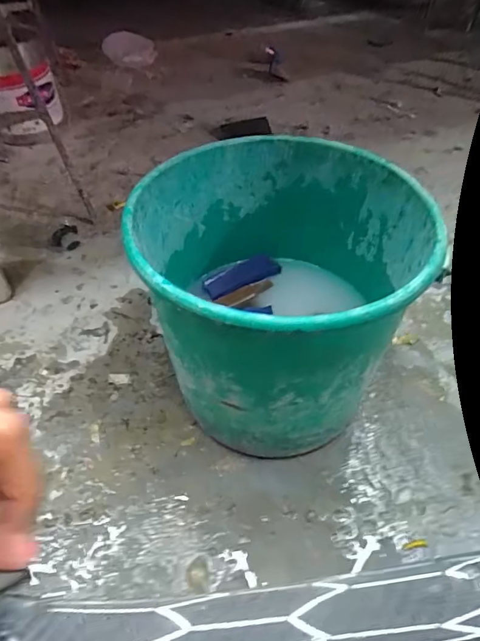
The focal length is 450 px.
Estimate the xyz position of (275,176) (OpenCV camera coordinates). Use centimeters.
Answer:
(4.1, -16.7, 52.4)

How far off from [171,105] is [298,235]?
0.808 metres

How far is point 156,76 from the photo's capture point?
1277 mm

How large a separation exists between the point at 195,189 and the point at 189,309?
0.220 m

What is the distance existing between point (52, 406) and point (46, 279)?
24.7 centimetres

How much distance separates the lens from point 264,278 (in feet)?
1.869

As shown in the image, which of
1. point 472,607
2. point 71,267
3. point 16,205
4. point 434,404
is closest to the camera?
point 472,607

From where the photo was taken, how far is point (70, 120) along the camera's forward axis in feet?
3.690

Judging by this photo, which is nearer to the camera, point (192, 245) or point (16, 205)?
point (192, 245)

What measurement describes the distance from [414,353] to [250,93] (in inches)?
35.12

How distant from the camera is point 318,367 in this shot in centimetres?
36.3

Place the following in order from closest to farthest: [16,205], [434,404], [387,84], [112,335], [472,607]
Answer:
[472,607]
[434,404]
[112,335]
[16,205]
[387,84]

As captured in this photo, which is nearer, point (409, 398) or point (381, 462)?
point (381, 462)

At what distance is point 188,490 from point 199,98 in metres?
1.039

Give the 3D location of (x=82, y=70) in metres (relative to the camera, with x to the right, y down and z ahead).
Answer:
(-0.451, -0.713, 1.287)

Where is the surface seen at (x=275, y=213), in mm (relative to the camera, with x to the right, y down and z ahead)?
(43, -130, 547)

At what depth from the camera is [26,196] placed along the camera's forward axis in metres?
0.896

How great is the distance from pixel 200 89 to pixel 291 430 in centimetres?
106.1

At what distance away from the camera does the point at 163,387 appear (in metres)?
0.583

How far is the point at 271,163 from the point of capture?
512mm

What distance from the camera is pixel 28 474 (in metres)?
0.191

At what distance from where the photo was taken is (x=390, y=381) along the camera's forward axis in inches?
23.12

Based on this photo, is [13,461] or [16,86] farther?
[16,86]
